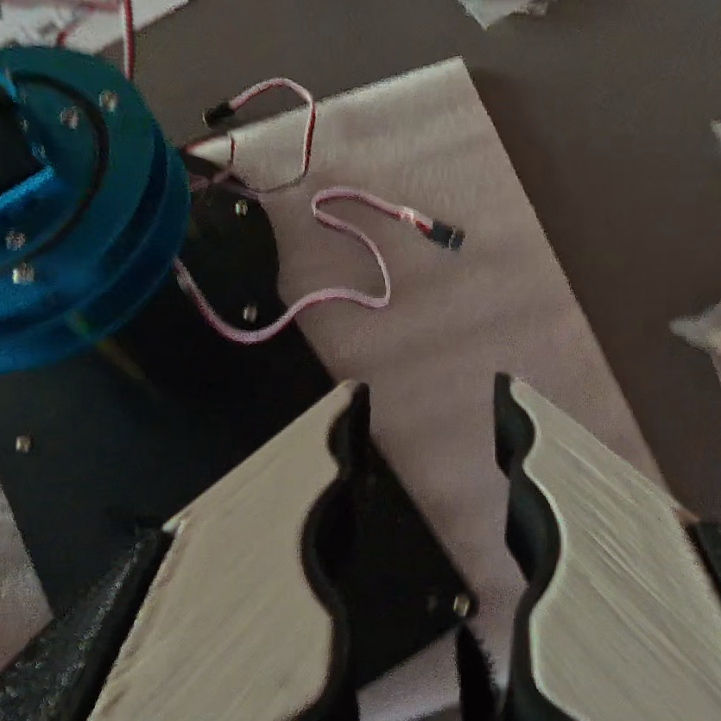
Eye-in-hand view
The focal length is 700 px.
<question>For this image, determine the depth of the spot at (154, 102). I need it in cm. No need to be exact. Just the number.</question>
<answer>39</answer>
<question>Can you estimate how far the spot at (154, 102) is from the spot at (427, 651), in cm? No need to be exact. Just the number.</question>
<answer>31</answer>
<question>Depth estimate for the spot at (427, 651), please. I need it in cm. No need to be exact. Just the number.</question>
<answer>23</answer>
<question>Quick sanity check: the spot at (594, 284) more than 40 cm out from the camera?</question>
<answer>no</answer>
